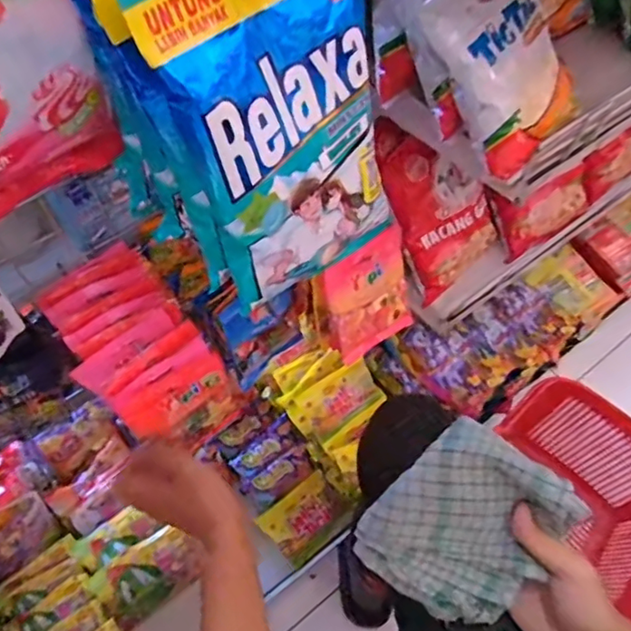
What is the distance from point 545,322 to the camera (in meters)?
0.987

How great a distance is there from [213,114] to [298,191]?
6.9cm

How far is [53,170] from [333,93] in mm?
179

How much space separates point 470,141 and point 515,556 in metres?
0.355

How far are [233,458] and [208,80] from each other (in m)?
0.668

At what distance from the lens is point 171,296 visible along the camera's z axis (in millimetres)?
618

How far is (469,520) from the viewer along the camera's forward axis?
42.1 centimetres

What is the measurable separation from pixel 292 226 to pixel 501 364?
2.173 feet

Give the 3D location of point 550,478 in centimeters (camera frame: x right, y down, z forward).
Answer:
(16.2, 11.4, 40.2)

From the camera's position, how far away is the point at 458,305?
0.751 m

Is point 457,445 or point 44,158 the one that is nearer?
point 44,158

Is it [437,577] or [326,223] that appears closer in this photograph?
[326,223]

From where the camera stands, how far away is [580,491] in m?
1.015

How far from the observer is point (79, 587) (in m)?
0.731

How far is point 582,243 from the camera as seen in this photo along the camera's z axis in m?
1.111

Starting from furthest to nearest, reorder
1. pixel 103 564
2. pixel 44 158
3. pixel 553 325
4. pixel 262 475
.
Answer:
1. pixel 553 325
2. pixel 262 475
3. pixel 103 564
4. pixel 44 158

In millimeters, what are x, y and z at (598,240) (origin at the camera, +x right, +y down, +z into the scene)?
(523, -136, 1106)

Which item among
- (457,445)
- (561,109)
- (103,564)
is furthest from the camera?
(103,564)

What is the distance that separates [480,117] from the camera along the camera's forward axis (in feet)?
1.665

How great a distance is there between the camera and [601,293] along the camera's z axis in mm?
1058

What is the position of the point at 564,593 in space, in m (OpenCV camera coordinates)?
(0.174, 0.196, 0.403)

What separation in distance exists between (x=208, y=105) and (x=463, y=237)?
0.506 meters

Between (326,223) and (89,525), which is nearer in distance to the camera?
(326,223)
